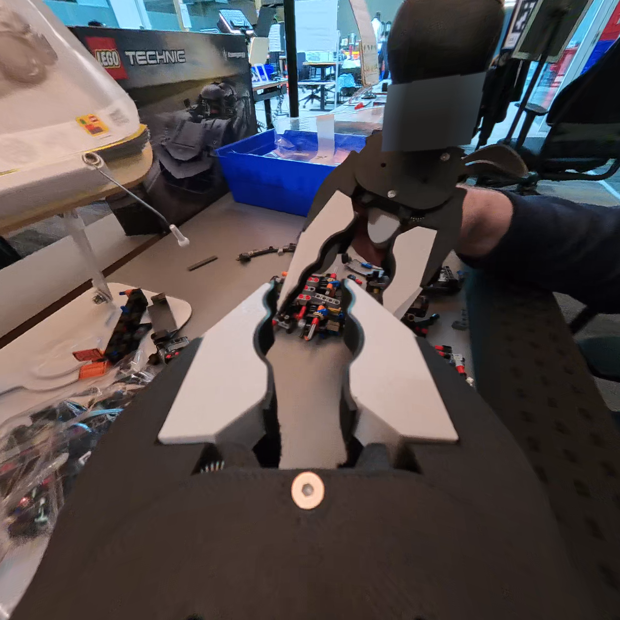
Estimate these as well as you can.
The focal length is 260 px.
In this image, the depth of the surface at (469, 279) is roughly 361 mm.
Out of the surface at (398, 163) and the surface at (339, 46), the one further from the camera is the surface at (339, 46).
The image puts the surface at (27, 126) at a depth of 188 mm.
